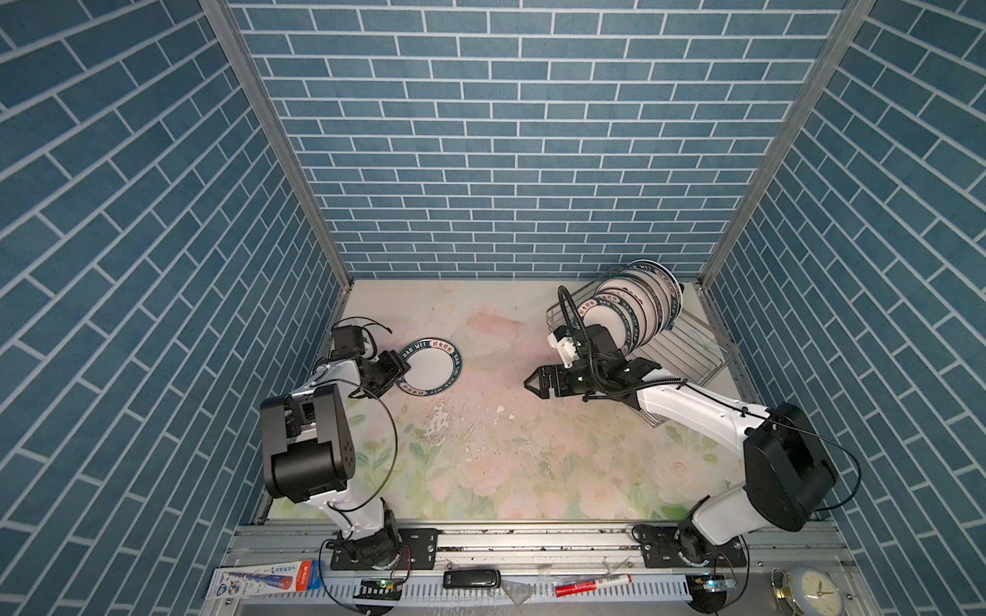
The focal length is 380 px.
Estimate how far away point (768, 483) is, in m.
0.45
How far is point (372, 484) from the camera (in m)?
0.83
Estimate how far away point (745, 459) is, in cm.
45.8
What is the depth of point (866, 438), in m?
0.70
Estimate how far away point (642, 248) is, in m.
1.18
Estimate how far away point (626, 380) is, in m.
0.62
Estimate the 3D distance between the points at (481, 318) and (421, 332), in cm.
18.0
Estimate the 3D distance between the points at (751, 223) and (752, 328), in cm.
29.5
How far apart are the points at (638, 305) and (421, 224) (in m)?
0.65
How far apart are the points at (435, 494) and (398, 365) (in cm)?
29.4
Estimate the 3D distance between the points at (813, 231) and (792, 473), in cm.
63.0
